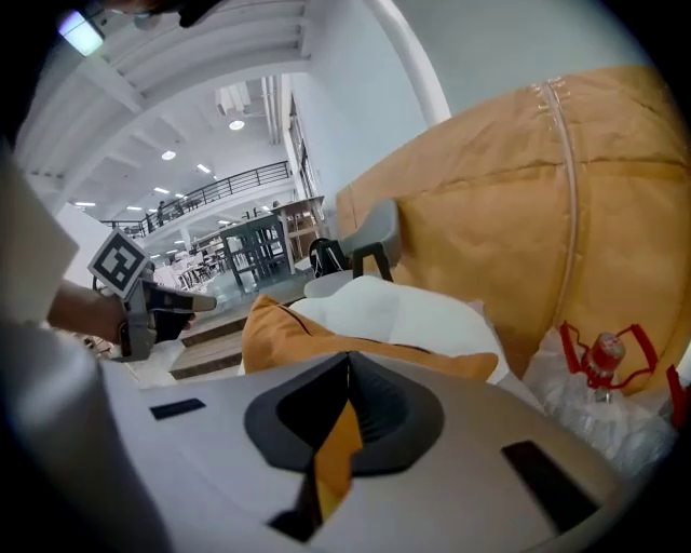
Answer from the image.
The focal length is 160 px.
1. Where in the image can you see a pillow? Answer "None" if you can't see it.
(290, 334)
